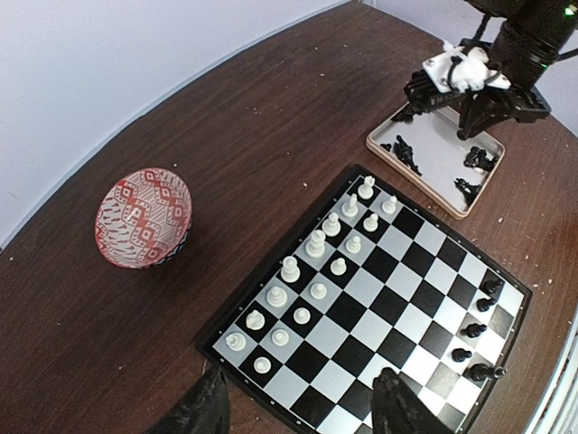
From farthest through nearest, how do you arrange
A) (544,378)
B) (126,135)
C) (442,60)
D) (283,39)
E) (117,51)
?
(283,39), (126,135), (117,51), (544,378), (442,60)

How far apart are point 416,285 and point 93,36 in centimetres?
52.2

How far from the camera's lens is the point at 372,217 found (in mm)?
317

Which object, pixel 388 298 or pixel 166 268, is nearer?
pixel 388 298

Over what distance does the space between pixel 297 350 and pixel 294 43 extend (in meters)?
0.524

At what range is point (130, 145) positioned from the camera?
406 mm

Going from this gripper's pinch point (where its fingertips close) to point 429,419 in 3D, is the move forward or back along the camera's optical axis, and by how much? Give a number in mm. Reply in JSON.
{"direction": "back", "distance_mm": 34}

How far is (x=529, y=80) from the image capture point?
201 millimetres

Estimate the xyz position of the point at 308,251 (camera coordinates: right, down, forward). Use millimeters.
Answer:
(11, 26, 312)

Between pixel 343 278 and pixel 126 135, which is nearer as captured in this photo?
pixel 343 278

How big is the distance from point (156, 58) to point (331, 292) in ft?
1.455

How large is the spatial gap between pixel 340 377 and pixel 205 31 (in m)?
0.552

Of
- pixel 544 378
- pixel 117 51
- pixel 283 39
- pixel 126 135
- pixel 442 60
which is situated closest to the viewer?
pixel 442 60

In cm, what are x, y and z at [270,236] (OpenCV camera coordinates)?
(-3.0, 1.2, 34.3)

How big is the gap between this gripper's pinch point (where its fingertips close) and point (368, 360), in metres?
0.205

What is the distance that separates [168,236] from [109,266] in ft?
0.297

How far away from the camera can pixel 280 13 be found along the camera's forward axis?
0.530 metres

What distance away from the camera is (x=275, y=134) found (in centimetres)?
40.9

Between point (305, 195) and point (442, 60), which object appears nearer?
point (442, 60)

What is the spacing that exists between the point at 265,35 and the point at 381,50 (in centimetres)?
23.5

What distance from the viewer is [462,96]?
0.228 metres

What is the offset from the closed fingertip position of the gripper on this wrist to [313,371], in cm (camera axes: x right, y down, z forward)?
(1.5, 8.5, 17.4)

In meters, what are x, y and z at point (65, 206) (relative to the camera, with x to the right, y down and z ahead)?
(-0.345, -0.029, 0.362)

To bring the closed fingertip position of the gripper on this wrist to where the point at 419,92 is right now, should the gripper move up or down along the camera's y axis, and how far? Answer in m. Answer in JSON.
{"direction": "up", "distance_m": 0.169}

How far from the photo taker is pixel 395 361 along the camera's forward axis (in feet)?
0.885

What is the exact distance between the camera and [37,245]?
335 mm

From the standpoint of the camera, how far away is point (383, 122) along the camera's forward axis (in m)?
0.400
